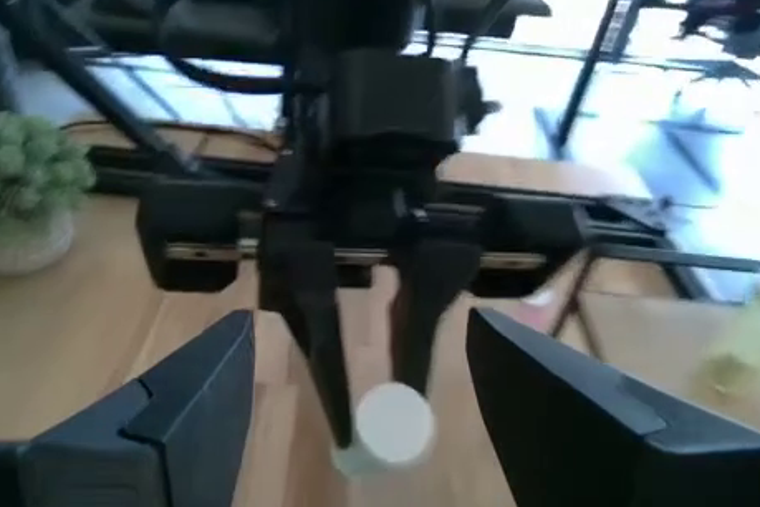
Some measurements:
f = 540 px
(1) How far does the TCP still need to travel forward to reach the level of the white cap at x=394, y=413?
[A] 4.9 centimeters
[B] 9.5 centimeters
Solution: [A]
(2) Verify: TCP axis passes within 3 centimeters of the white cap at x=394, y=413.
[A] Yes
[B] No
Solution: [B]
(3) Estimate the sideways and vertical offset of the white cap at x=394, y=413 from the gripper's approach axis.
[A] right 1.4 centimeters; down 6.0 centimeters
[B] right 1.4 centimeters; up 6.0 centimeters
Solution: [A]
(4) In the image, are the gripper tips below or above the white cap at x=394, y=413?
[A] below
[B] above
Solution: [B]
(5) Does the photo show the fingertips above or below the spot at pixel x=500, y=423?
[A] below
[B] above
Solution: [B]
